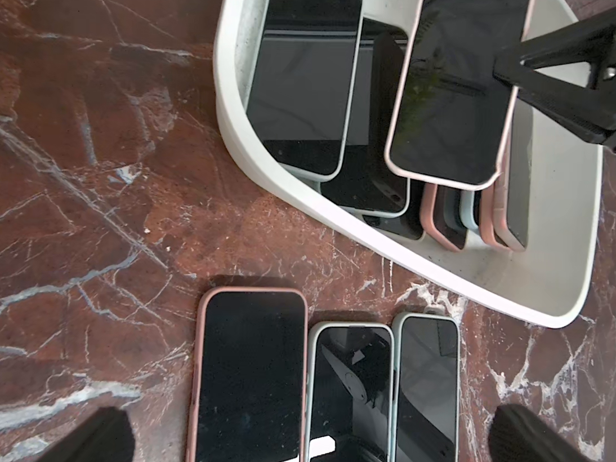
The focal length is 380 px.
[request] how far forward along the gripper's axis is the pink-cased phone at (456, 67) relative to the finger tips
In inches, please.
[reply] 7.9 inches
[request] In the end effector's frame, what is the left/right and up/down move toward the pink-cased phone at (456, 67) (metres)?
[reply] right 0.098 metres; up 0.054 metres
